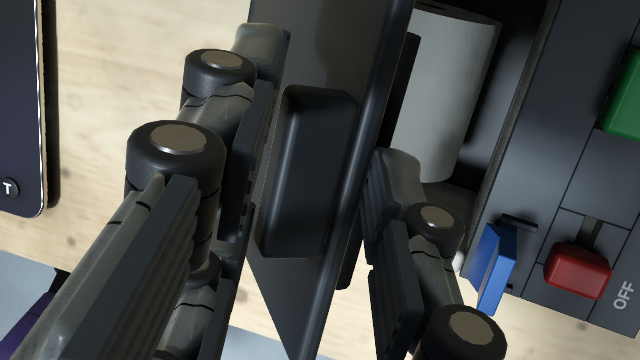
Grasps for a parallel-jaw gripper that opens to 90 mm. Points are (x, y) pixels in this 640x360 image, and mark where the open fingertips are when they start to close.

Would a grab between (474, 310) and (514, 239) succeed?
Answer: No

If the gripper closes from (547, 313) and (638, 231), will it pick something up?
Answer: Yes

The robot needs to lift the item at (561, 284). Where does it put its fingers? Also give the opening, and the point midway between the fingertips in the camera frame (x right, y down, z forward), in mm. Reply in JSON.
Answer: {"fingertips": [[560, 302], [589, 224]], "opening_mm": 39, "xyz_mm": [110, 36, 255]}

